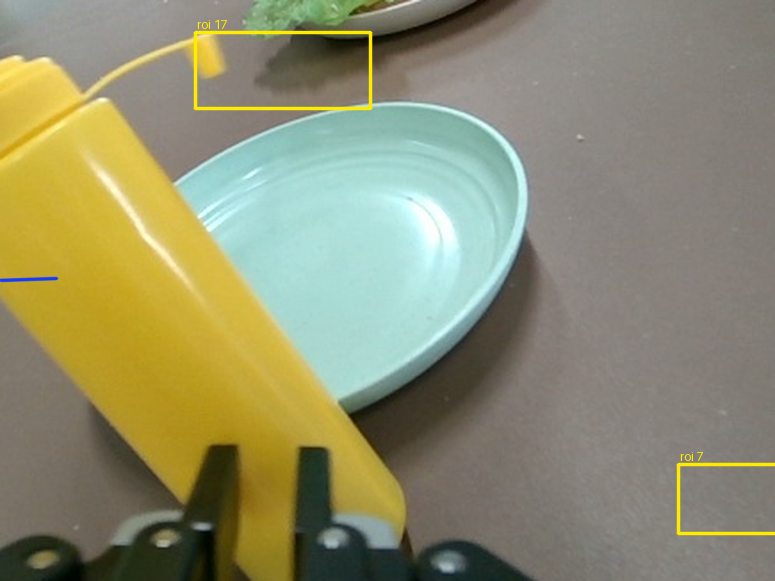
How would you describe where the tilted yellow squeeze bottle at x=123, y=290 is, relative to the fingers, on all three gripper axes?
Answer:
I'd say 3.1 centimetres left, 5.0 centimetres up and 0.9 centimetres back.
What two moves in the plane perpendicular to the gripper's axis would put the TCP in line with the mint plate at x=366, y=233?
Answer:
3.5 centimetres right and 4.4 centimetres up, roughly.
